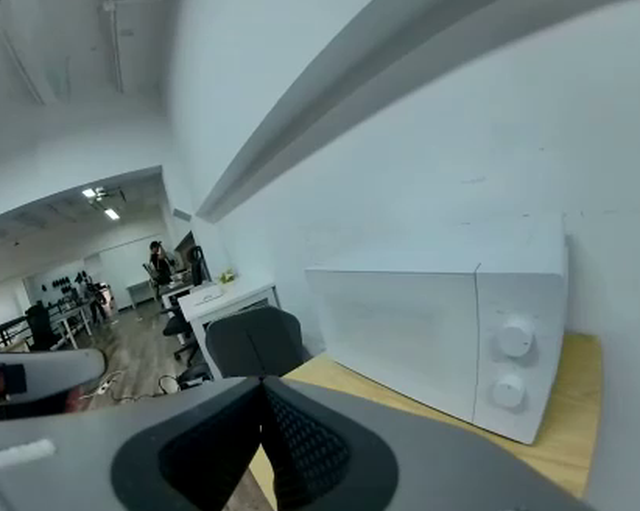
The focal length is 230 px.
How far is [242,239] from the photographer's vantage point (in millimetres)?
1743

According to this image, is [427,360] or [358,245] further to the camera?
[358,245]

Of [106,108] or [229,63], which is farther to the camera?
[106,108]

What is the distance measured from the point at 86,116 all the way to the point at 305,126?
8.690 ft

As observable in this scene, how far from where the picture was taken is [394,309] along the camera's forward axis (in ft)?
1.21

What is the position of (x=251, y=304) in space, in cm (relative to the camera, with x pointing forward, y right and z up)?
(140.3, -42.2, -31.0)

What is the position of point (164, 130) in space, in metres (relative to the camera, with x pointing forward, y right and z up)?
(2.040, -1.637, 1.427)

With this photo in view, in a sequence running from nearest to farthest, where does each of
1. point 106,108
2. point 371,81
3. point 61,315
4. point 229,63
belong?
point 371,81, point 229,63, point 106,108, point 61,315

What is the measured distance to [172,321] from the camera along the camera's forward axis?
85.29 inches

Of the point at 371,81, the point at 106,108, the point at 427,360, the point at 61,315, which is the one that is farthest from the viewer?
the point at 61,315

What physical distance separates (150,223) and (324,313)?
17.499 ft

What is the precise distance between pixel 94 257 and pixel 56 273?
920 mm

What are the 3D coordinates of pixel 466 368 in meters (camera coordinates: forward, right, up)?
(0.291, 0.206, -0.148)

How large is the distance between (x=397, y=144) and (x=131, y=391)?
2764mm

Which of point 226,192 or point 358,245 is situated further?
point 226,192

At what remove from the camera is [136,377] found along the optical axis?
72.54 inches

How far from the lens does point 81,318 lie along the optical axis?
11.206 ft

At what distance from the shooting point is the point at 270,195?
3.976 feet

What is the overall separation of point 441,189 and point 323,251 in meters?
0.55

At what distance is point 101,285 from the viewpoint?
11.419 ft

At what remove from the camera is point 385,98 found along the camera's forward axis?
579 millimetres

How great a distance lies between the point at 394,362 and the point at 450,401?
11.3cm

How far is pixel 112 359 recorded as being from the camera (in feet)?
7.70
